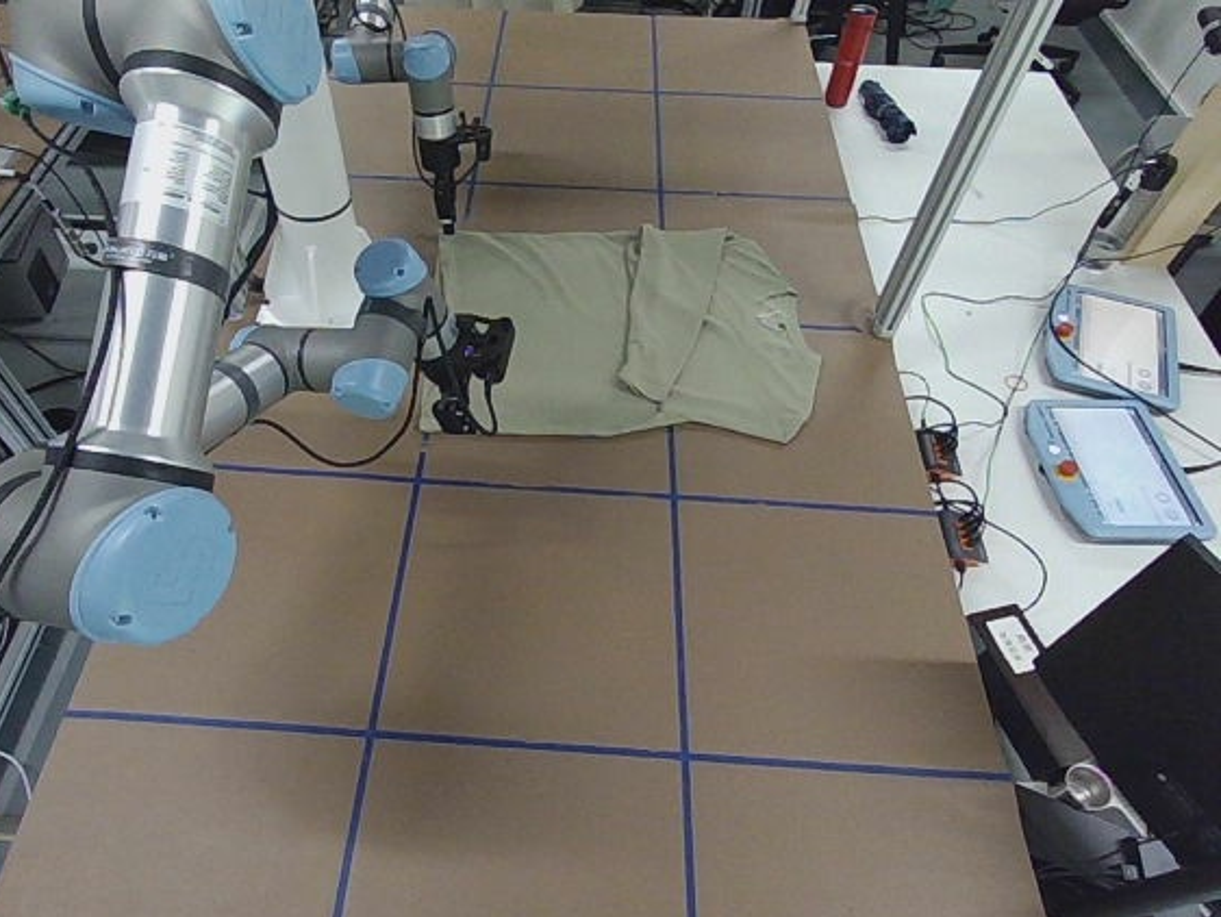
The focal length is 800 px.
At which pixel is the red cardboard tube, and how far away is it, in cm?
(857, 35), 195.6 cm
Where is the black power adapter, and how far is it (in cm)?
(1006, 642), 113.8 cm
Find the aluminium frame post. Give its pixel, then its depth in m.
(1024, 35), 1.021 m
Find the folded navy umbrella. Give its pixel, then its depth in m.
(885, 109), 2.031 m
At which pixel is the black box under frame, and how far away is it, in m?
(16, 290), 2.386 m
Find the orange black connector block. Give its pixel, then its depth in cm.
(937, 444), 137.7 cm
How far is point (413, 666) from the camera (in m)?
1.079
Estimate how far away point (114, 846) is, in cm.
94.6
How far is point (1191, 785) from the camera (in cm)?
84.6
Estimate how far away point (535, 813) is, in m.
0.968
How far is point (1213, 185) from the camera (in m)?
1.568
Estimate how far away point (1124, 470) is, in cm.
137.2
